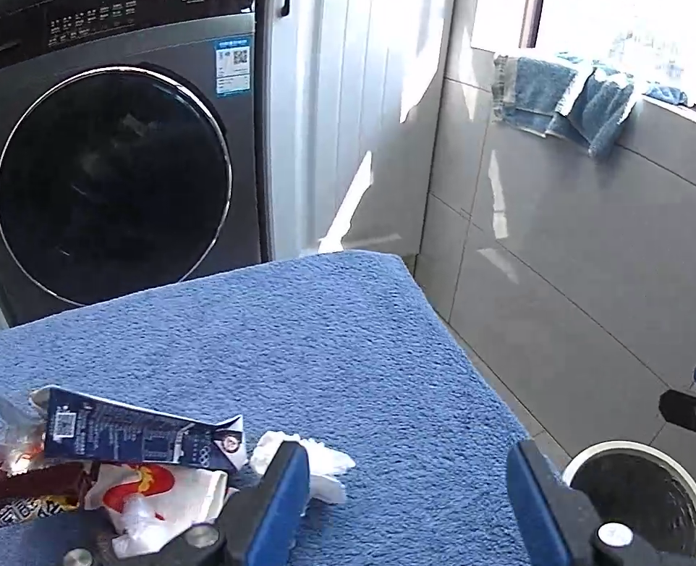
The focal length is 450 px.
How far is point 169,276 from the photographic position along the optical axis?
0.870 meters

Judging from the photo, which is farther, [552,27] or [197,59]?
[552,27]

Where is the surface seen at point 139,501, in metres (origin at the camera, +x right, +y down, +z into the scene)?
(-0.127, 0.121, 0.217)

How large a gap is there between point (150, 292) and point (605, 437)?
78.3 centimetres

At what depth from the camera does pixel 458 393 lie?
330 mm

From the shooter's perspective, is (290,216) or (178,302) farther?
(290,216)

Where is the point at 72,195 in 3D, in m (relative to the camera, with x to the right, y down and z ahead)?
(-0.510, -0.172, 0.696)

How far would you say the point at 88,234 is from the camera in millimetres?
749

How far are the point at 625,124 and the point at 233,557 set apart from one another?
70.8 centimetres

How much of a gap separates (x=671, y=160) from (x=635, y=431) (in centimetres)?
46.4

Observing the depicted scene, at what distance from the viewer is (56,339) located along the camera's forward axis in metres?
0.370

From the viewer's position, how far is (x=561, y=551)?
0.064m

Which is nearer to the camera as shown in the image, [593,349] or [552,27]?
[593,349]

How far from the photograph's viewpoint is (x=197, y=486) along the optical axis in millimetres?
234

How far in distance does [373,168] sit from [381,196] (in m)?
0.081

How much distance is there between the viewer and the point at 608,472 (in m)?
0.530

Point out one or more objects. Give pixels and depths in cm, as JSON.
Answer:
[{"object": "blue towel", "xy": [342, 352], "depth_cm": 36.7}, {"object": "white-rimmed bin", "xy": [638, 488], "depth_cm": 51.3}, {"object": "dark blue carton", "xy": [132, 431], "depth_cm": 21.0}]

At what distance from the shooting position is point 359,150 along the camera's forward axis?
96.3 cm
